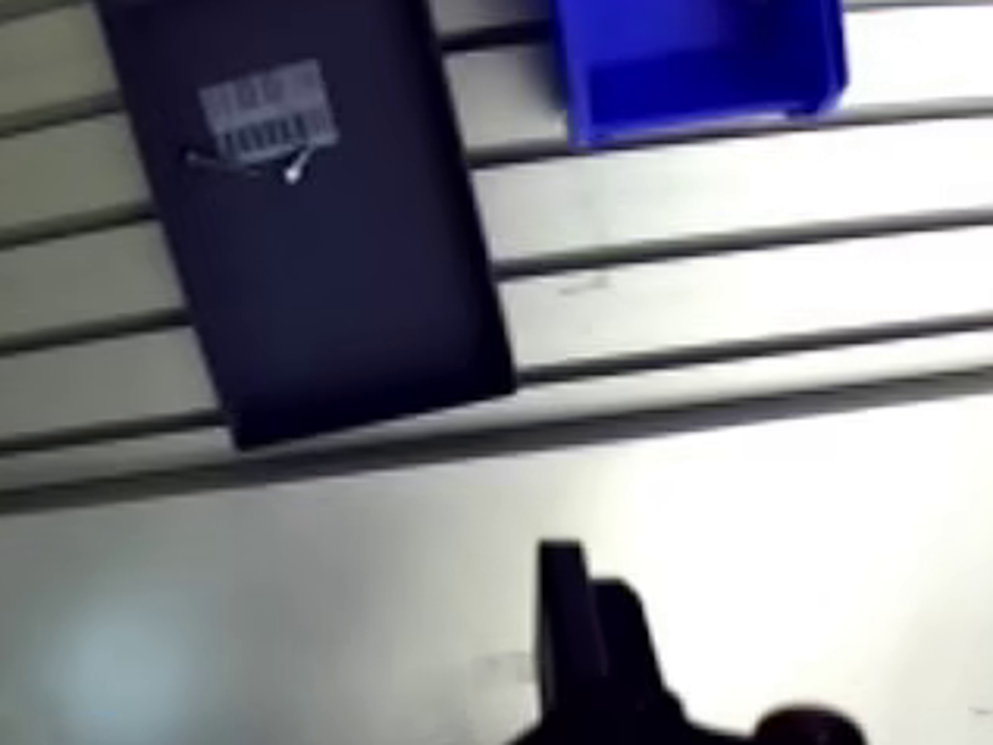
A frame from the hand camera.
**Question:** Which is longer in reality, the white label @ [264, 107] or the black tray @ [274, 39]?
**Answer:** black tray

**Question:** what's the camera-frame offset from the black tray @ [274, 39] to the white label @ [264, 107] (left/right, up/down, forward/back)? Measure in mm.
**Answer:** left by 5 / down by 26 / forward by 11

